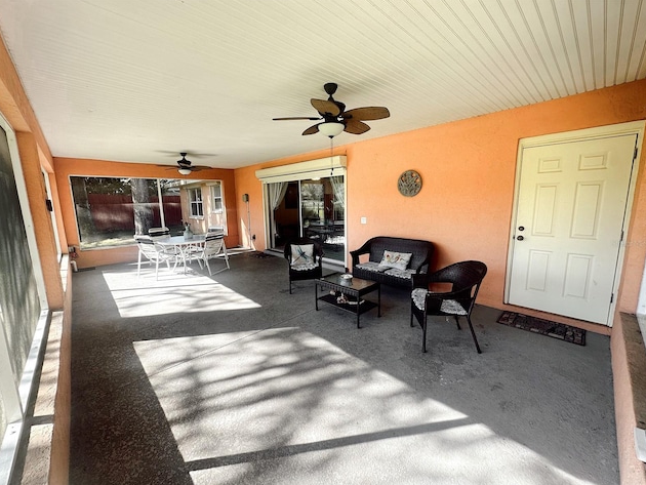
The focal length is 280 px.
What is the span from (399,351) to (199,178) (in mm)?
7033

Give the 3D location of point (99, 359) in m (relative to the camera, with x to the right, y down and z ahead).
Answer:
(-2.03, 1.07, 2.52)

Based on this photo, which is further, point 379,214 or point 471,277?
point 379,214

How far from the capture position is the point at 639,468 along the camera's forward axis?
1.12 meters

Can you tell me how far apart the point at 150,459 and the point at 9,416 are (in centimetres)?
70

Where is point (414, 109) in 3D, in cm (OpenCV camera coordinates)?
(105, -153, 319)

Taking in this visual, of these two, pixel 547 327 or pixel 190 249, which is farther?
pixel 190 249

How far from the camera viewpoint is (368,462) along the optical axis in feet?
5.00

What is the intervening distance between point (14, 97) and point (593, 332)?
5.34m

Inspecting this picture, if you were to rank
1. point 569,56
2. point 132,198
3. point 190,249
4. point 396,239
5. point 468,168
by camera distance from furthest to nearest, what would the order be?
1. point 132,198
2. point 190,249
3. point 396,239
4. point 468,168
5. point 569,56

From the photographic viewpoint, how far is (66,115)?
3110 mm

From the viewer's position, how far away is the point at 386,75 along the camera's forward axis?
92.6 inches

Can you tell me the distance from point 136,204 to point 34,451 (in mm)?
7389

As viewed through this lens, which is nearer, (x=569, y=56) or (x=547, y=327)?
(x=569, y=56)

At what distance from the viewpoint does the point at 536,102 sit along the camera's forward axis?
3036mm

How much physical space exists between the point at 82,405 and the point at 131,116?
9.73 ft

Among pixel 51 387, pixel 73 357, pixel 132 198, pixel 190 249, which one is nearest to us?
pixel 51 387

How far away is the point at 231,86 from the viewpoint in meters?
2.49

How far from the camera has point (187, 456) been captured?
1.57 metres

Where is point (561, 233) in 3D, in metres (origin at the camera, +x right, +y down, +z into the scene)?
(2.61, -0.10, 3.05)

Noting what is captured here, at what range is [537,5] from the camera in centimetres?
154

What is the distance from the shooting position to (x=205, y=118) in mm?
3363

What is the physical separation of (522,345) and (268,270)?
171 inches
